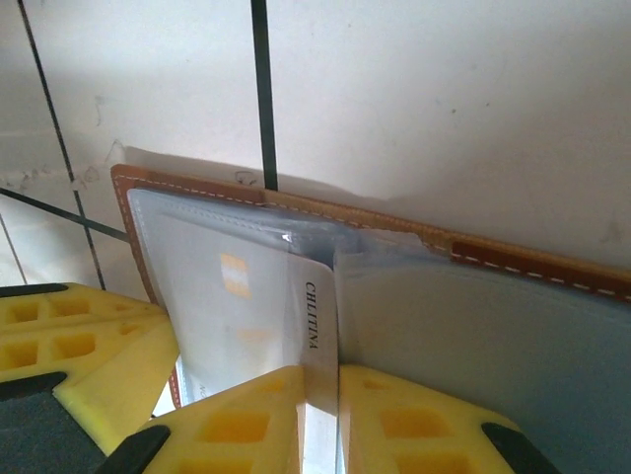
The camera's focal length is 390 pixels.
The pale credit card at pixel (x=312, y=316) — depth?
About 8.7 centimeters
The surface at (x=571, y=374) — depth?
About 6.5 centimeters
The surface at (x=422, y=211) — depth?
About 7.1 centimeters
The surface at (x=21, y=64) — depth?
About 13.7 centimeters
